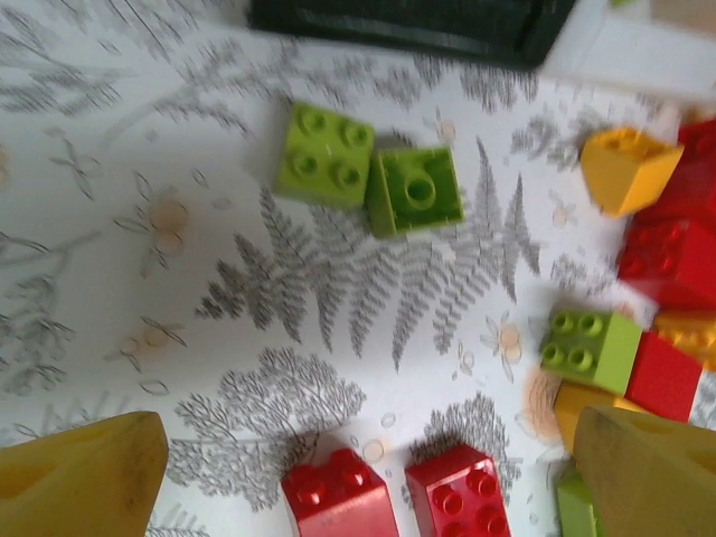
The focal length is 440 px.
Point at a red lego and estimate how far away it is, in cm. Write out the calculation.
Position in the image: (453, 487)
Edge pixels: (414, 507), (498, 487)
Apparent size = √((498 - 414)² + (507 - 487)²) = 86 px
Actual size ≈ 3.5 cm
Depth = focal length · actual size / apparent size = 440 · 3.5 / 86 = 17.9 cm
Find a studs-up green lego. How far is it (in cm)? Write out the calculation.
Position in the image: (329, 145)
Edge pixels: (316, 203), (338, 114)
Apparent size = √((338 - 316)² + (203 - 114)²) = 92 px
Actual size ≈ 3.3 cm
Depth = focal length · actual size / apparent size = 440 · 3.3 / 92 = 15.8 cm
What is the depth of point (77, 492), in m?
0.067
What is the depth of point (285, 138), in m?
0.174
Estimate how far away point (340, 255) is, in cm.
17.8
